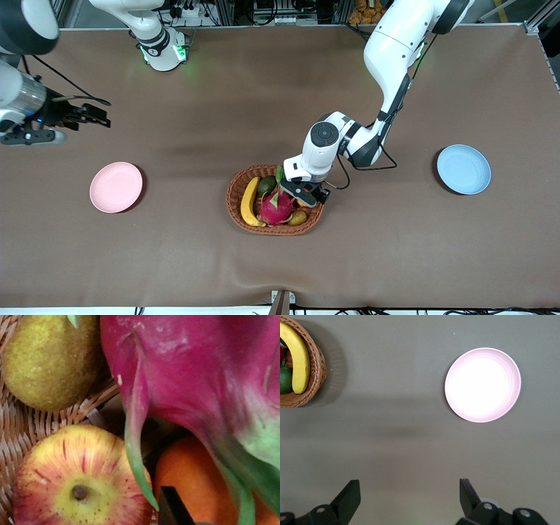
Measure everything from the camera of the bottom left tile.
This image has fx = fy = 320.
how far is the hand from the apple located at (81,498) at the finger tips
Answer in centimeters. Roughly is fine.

2cm

